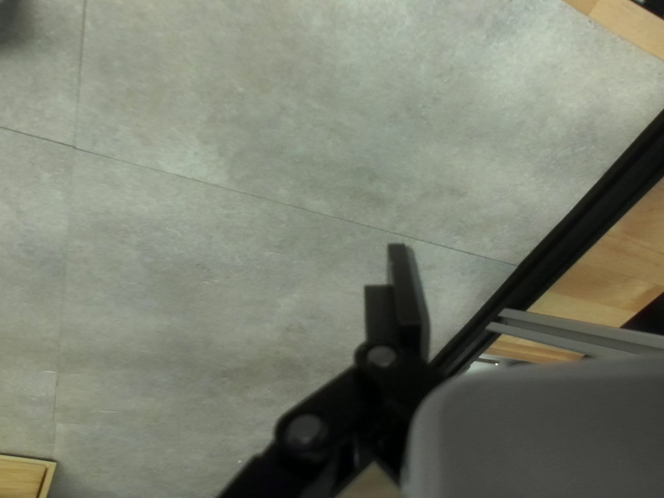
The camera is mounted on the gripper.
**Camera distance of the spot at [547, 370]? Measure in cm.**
Close to 7.9 cm.

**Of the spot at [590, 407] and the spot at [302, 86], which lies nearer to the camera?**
The spot at [590, 407] is closer.

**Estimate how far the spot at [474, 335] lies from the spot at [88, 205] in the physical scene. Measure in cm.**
Around 30.1 cm.

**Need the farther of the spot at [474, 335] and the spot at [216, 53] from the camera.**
The spot at [474, 335].

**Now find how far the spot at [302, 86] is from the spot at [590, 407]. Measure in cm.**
roughly 22.6 cm

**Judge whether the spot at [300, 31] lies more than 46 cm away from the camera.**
No

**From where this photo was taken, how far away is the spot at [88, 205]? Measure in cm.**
Around 30.8 cm.

